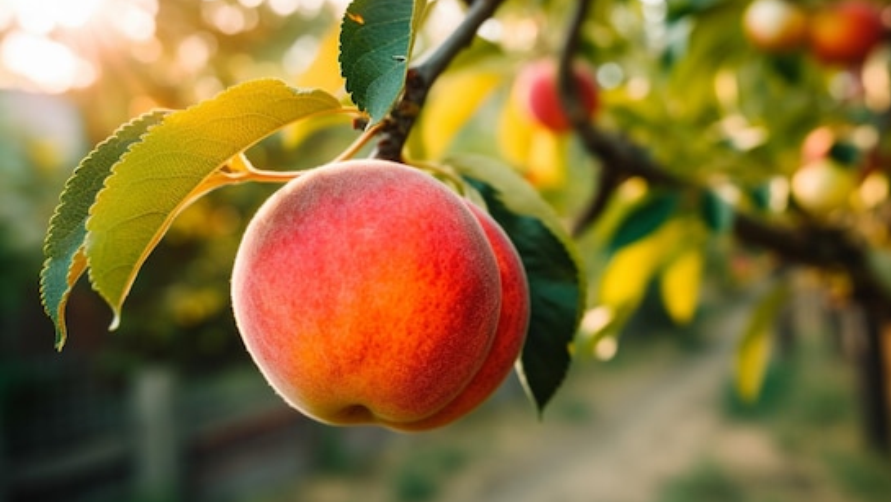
The yellowing leaf @ (x=180, y=172) lies at roughly 26.5 centimetres from the camera.
The depth of the green leaf @ (x=540, y=270) is 32.9 centimetres.
The distance from the camera to the ripe peach @ (x=368, y=295) is 27.0 centimetres.
The span of the ripe peach @ (x=368, y=295) from edge to edge is 7.0 centimetres.
